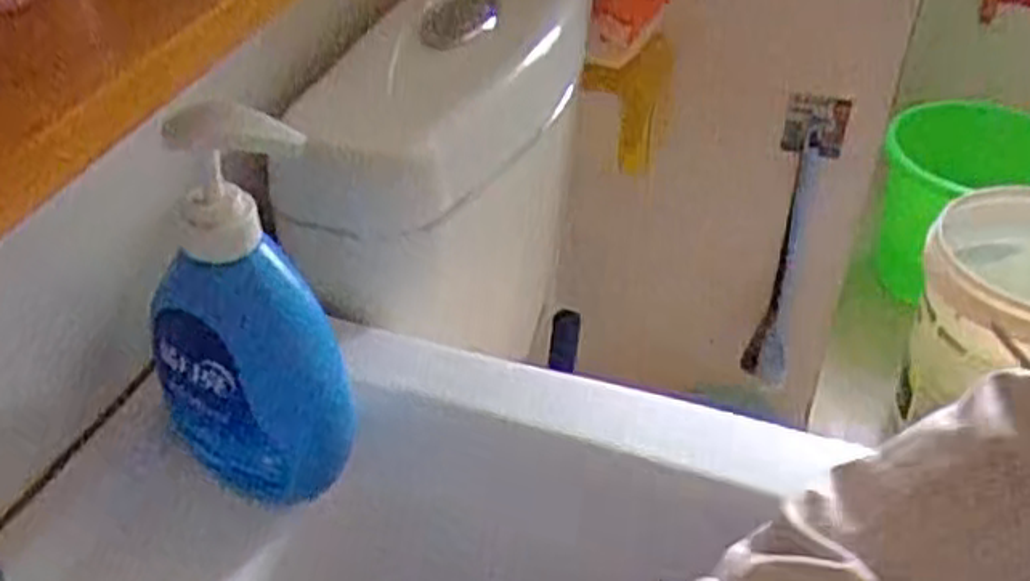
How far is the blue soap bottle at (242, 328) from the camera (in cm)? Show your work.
Edge pixels: (206, 100), (277, 505)
Actual size: about 19.3 cm
Size in the image = sqrt((277 - 206)^2 + (505 - 100)^2) = 411 px
Focal length: about 1010 px
Distance = focal length * actual size / size in the image = 1010 * 19.3 / 411 = 47.4 cm
